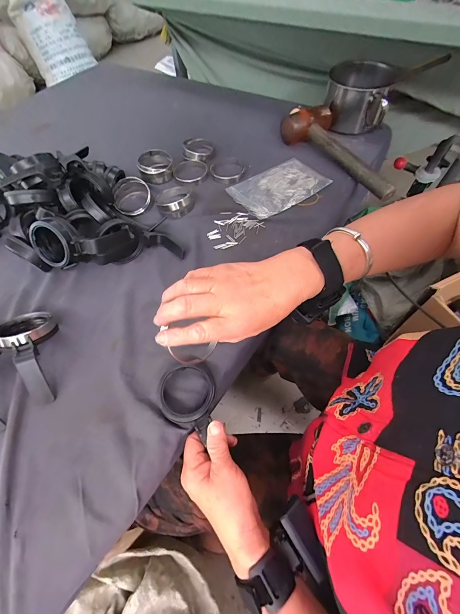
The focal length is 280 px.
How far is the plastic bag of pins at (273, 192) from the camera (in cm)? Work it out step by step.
Edges: (226, 192), (331, 180)
True size across the view ≈ 20.7 cm
Apparent size = √((331 − 226)² + (192 − 180)²) = 106 px
Depth = focal length × true size / apparent size = 280 × 20.7 / 106 = 54.7 cm
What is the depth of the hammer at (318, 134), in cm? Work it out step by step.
Edges: (281, 123), (395, 192)
True size across the view ≈ 26.9 cm
Apparent size = √((395 − 281)² + (192 − 123)²) = 133 px
Depth = focal length × true size / apparent size = 280 × 26.9 / 133 = 56.6 cm
